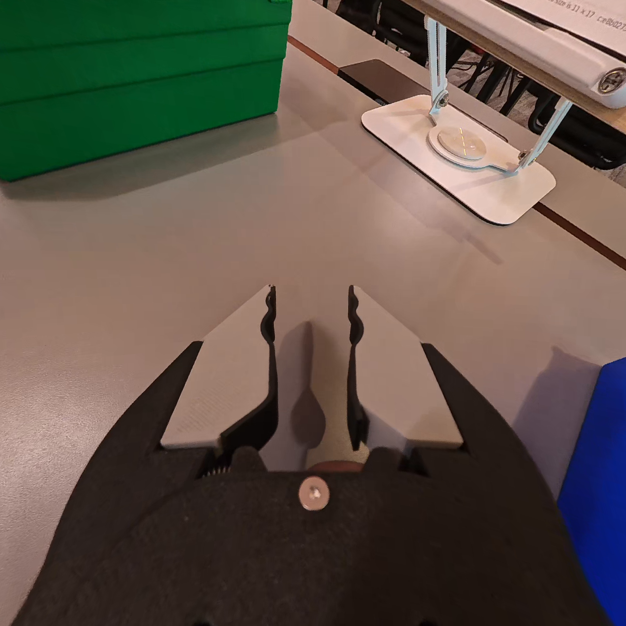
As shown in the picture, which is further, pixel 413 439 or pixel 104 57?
pixel 104 57

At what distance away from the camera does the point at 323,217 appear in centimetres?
24.5

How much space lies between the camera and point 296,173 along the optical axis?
0.878 feet

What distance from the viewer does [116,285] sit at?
182 mm

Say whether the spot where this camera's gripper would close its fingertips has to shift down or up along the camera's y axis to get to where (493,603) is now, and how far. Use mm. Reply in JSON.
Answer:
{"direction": "down", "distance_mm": 56}

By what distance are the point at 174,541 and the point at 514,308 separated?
0.28 metres

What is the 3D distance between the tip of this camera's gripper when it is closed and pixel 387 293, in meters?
0.09

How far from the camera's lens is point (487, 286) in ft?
0.78

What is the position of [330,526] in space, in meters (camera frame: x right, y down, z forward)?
(0.003, 0.037, 0.045)

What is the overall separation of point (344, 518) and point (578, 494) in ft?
0.64

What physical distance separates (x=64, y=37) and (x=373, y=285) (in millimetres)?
260

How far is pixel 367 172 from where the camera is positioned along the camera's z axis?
288 millimetres

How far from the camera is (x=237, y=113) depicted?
281 millimetres

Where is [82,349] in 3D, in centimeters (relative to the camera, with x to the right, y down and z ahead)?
(-14.0, 2.2, 15.9)

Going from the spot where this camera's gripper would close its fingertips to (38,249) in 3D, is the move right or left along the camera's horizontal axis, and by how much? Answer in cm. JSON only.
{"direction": "left", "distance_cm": 19.3}

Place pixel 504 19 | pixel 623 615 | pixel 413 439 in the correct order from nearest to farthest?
pixel 413 439
pixel 623 615
pixel 504 19

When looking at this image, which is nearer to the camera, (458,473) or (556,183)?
(458,473)

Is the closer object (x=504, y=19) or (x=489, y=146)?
(x=504, y=19)

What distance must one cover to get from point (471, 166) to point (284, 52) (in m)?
0.24

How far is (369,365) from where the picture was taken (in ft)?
0.28

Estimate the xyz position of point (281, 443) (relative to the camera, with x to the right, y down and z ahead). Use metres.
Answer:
(-0.018, 0.076, 0.153)

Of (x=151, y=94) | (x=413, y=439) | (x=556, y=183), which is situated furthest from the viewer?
(x=556, y=183)

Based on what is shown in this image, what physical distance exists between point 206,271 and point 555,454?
0.896 feet

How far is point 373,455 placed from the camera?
0.194 ft

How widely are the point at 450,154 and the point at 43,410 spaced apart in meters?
0.43

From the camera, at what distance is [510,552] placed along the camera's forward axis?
43 mm

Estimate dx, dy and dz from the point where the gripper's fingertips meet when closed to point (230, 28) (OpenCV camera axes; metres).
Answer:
(-0.068, -0.222, 0.065)
